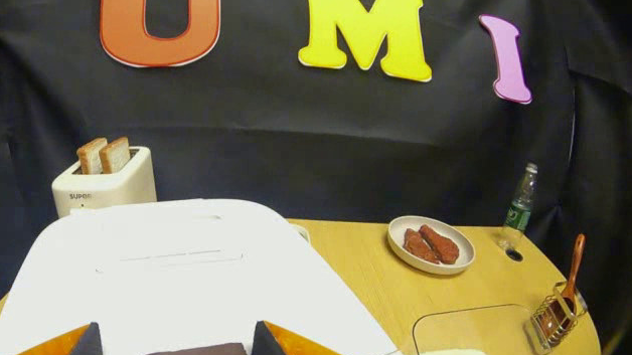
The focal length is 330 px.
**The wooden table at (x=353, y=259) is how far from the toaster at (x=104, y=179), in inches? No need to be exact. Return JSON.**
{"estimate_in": 17}

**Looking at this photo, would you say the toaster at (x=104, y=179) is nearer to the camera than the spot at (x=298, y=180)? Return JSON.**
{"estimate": true}

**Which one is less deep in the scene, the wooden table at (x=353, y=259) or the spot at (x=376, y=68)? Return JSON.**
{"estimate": "wooden table at (x=353, y=259)"}

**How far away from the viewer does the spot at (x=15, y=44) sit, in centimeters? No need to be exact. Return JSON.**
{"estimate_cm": 42}

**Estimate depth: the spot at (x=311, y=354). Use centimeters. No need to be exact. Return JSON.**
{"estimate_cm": 12}

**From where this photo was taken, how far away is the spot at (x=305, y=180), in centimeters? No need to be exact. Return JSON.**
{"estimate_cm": 73}

